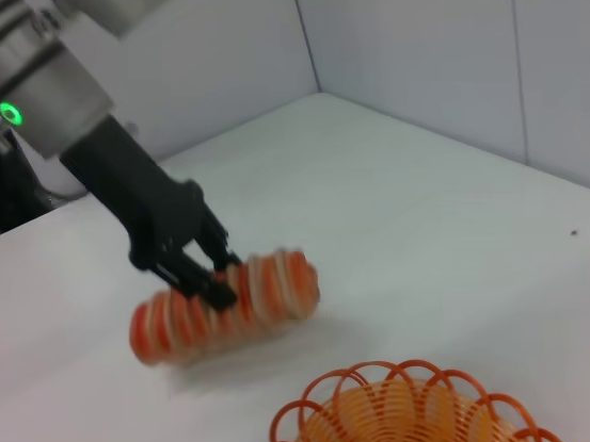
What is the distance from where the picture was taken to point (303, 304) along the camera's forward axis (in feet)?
1.549

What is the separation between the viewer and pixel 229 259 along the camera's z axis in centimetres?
50.0

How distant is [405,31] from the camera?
70.8 cm

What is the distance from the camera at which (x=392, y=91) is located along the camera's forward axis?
792mm

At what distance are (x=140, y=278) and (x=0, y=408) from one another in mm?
176

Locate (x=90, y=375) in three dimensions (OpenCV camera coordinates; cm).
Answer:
(-17.4, 13.2, 55.8)

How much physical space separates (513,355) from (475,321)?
0.143 feet

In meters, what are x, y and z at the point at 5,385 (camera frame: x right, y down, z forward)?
(-0.255, 0.146, 0.582)

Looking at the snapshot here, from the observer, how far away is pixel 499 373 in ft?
1.406

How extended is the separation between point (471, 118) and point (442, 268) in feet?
0.694

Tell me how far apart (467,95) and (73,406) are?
1.549 ft

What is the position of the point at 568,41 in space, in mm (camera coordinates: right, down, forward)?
(218, -144, 516)

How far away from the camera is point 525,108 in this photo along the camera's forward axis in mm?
595

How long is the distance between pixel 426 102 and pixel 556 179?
19.3 cm

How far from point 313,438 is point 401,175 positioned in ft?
1.189

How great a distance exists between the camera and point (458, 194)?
24.63 inches

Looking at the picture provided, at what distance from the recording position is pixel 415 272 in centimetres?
54.3

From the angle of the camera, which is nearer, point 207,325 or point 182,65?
point 207,325

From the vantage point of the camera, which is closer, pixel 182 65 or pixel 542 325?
pixel 542 325

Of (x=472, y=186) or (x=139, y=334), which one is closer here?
(x=139, y=334)

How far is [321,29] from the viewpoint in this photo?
0.880 m

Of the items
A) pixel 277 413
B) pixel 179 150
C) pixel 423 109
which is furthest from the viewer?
pixel 179 150

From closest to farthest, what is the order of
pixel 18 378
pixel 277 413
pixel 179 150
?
pixel 277 413 → pixel 18 378 → pixel 179 150
